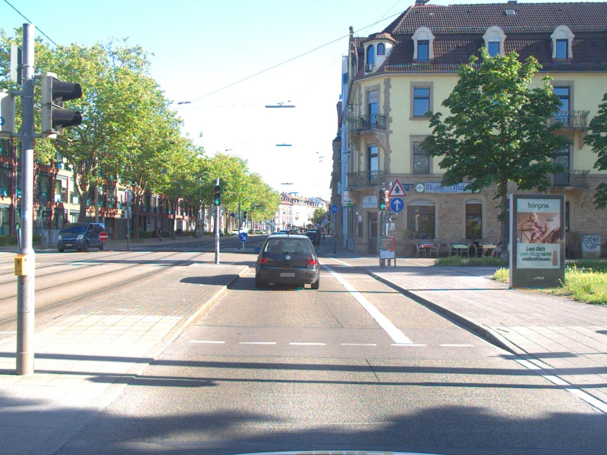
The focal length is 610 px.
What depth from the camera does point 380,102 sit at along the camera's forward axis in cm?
4043

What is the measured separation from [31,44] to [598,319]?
9358mm

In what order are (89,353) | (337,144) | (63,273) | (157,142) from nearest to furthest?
(89,353) < (63,273) < (157,142) < (337,144)

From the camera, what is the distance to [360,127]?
137 ft

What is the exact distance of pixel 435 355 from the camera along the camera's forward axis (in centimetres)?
793

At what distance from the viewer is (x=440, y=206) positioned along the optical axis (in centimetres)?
3972

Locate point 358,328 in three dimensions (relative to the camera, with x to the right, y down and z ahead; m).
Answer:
(0.90, 1.58, 9.98)

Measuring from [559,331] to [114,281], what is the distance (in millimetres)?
12991

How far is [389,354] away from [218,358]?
216cm

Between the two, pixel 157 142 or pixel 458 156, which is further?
pixel 157 142

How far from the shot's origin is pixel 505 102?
24.8 metres

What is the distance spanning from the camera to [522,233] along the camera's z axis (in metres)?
15.7

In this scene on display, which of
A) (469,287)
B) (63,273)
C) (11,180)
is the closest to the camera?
(469,287)

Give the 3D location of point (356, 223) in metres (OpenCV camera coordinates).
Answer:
(3.89, -0.30, 45.12)

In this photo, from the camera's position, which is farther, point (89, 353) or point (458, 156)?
point (458, 156)

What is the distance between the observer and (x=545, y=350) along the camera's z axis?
8.11 meters

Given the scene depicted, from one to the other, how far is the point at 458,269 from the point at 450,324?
1330cm

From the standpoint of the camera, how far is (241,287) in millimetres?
16811

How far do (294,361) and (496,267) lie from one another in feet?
57.0

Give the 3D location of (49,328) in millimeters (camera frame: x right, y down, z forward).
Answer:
(-3786, 1426, 9184)

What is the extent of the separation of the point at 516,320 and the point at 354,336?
300cm

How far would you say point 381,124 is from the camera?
4026cm
